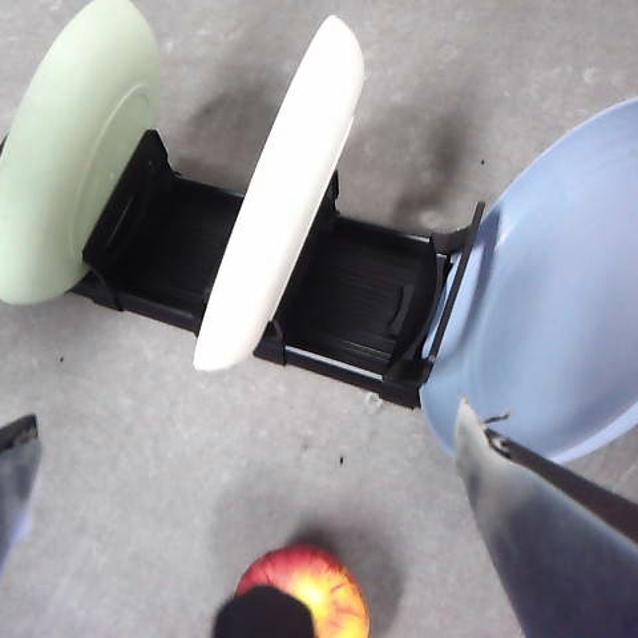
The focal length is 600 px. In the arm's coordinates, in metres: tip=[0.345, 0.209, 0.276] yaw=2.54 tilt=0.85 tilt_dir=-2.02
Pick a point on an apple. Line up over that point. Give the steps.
Apple: pixel (324, 586)
Where the gripper would land: (324, 551)
Error right in the picture ≈ 0.002 m
Error up in the picture ≈ -0.023 m
Picture right, in the arm's axes = (cos(yaw), sin(yaw)) = (cos(2.54), sin(2.54)) = (-0.824, 0.566)
Picture up, in the arm's axes = (-sin(yaw), cos(yaw)) = (-0.566, -0.824)
Move = error right × picture right + error up × picture up = 0.002 × (-0.824, 0.566) + (-0.023) × (-0.566, -0.824) = (0.011, 0.020) m
New position = tip + move = (0.345, 0.209) + (0.011, 0.020) = (0.356, 0.229) m
Distance to move = √(0.011² + 0.020²) = 0.023 m
Already lined up (within 0.02 m)? 0.023 ≥ 0.02, so no
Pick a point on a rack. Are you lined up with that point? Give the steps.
Rack: pixel (177, 251)
Where the gripper would land: (324, 551)
Error right in the picture ≈ -0.099 m
Error up in the picture ≈ 0.206 m
Picture right, in the arm's axes = (cos(yaw), sin(yaw)) = (cos(2.54), sin(2.54)) = (-0.824, 0.566)
Picture up, in the arm's axes = (-sin(yaw), cos(yaw)) = (-0.566, -0.824)
Move = error right × picture right + error up × picture up = -0.099 × (-0.824, 0.566) + 0.206 × (-0.566, -0.824) = (-0.035, -0.226) m
New position = tip + move = (0.345, 0.209) + (-0.035, -0.226) = (0.310, -0.017) m
Distance to move = √((-0.035)² + (-0.226)²) = 0.229 m
Lined up (within 0.02 m)? 0.229 ≥ 0.02, so no
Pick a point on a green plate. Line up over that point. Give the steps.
Green plate: pixel (71, 146)
Where the gripper would land: (324, 551)
Error right in the picture ≈ -0.112 m
Error up in the picture ≈ 0.179 m
Picture right, in the arm's axes = (cos(yaw), sin(yaw)) = (cos(2.54), sin(2.54)) = (-0.824, 0.566)
Picture up, in the arm's axes = (-sin(yaw), cos(yaw)) = (-0.566, -0.824)
Move = error right × picture right + error up × picture up = -0.112 × (-0.824, 0.566) + 0.179 × (-0.566, -0.824) = (-0.009, -0.211) m
New position = tip + move = (0.345, 0.209) + (-0.009, -0.211) = (0.336, -0.002) m
Distance to move = √((-0.009)² + (-0.211)²) = 0.211 m
Already lined up (within 0.02 m)? 0.211 ≥ 0.02, so no
